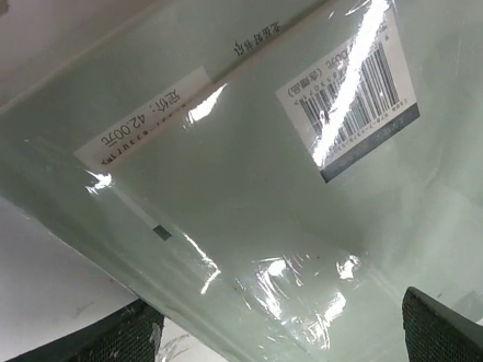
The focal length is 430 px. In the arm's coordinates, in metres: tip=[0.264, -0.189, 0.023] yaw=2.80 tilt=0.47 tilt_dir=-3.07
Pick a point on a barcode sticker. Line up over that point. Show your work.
Barcode sticker: at (353, 100)
Where the gripper would land: (283, 287)
Gap right in the picture: about 0.018 m
Gap up in the picture: about 0.066 m
Picture right, in the arm's axes = (cos(yaw), sin(yaw)) = (cos(2.80), sin(2.80)) = (-0.942, 0.335)
Picture up, in the arm's axes = (-sin(yaw), cos(yaw)) = (-0.335, -0.942)
Move = gap right * picture right + gap up * picture up = 0.018 * (-0.942, 0.335) + 0.066 * (-0.335, -0.942) = (-0.039, -0.056) m
Target = tip + move = (0.264, -0.189) + (-0.039, -0.056) = (0.225, -0.245) m
Distance to move = sqrt((-0.039)^2 + (-0.056)^2) = 0.068 m
Lined up before moving (within 0.02 m)? 0.068 >= 0.02, so no
